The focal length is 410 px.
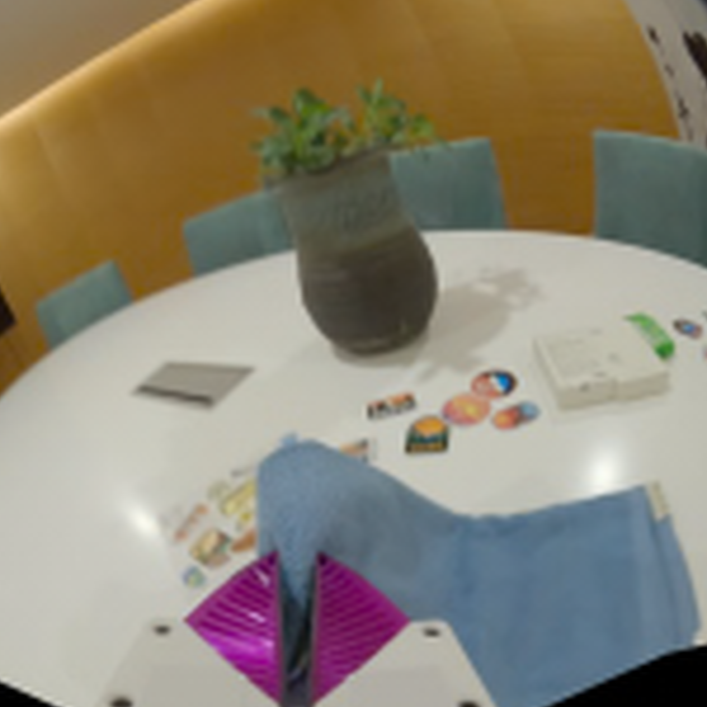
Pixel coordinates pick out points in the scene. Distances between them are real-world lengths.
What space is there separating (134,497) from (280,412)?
9.48 inches

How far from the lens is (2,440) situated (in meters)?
0.872

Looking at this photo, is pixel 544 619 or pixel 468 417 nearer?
pixel 544 619

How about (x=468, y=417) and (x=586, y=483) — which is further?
(x=468, y=417)

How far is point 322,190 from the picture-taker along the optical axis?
0.484 meters

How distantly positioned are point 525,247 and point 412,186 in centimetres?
72.1

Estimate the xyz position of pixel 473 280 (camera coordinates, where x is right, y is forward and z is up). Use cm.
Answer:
(23.1, 76.0, 14.2)

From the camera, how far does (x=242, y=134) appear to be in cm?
270.4

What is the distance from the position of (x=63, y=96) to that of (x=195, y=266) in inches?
102.62

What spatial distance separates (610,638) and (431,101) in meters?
2.752

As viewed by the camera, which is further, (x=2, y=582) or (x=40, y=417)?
(x=40, y=417)

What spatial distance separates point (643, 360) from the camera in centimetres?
38.8

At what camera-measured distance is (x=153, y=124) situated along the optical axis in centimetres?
263.4

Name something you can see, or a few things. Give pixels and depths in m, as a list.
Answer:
- dark tablet [190,384]: 0.719 m
- white round table [106,511]: 0.471 m
- blue towel [530,572]: 0.249 m
- green plant [327,134]: 0.456 m

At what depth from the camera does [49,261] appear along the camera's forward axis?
9.316ft

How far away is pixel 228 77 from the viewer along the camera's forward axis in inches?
96.61

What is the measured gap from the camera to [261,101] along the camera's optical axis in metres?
2.549

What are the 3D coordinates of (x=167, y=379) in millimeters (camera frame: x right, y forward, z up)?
(-375, 776, -47)
